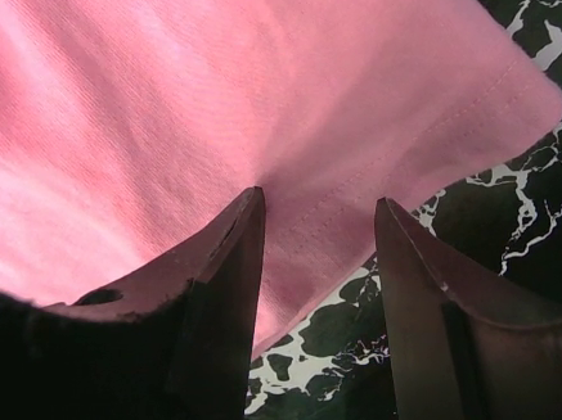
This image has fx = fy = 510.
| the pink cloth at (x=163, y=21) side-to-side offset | left: 39 millimeters |
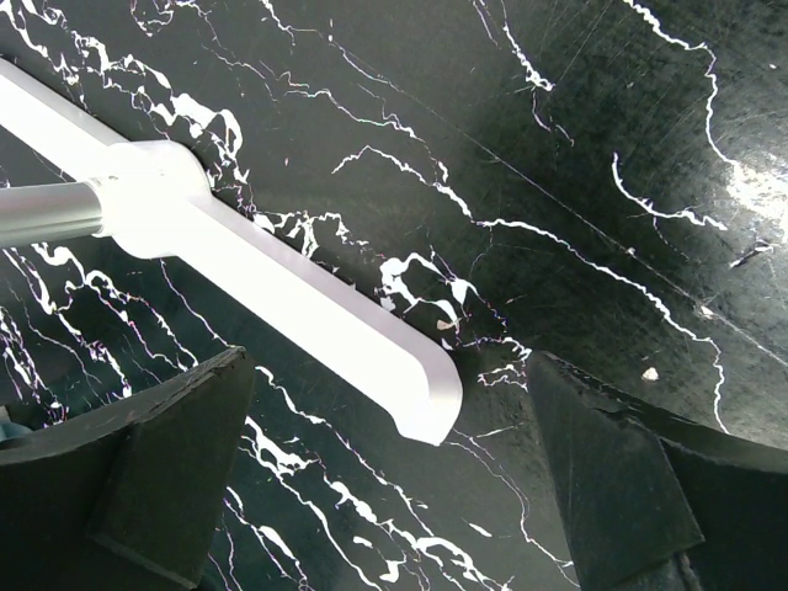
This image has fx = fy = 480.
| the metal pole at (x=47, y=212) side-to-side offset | left: 141 millimeters |
